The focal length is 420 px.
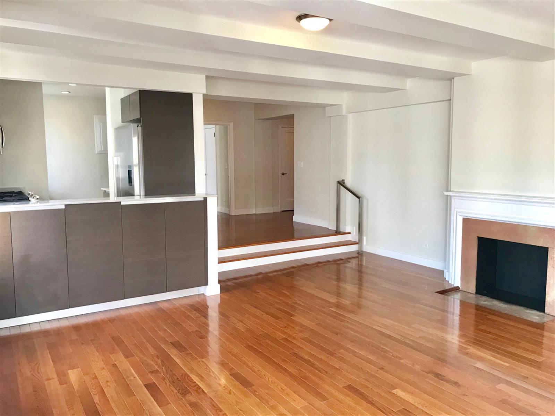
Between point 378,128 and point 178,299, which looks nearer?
point 178,299

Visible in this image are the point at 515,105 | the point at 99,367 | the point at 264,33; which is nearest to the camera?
the point at 99,367

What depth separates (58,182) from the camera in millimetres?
7301

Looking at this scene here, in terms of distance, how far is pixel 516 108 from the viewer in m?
4.45

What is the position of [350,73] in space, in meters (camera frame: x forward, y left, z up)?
(5.28, -0.92, 1.69)

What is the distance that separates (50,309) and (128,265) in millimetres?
766

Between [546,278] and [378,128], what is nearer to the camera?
[546,278]

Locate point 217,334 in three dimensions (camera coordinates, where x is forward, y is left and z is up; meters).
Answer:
(3.54, 0.51, -1.07)

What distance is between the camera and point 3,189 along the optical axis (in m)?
5.29

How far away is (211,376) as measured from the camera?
284 cm

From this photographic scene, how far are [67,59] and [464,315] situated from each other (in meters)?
4.72

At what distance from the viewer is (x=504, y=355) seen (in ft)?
10.4

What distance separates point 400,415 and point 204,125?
26.5 ft

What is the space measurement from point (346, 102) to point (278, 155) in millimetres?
2982

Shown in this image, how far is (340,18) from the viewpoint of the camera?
2.89 metres

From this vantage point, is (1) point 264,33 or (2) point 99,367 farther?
(1) point 264,33

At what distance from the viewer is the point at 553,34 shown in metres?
3.71

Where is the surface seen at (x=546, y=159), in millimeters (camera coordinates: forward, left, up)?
(4211, -2700, 490)

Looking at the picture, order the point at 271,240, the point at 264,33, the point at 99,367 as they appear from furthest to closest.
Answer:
the point at 271,240, the point at 264,33, the point at 99,367

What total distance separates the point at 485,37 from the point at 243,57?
7.68 feet

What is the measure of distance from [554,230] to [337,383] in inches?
110

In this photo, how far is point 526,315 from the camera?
13.2ft

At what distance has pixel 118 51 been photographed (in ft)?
13.1
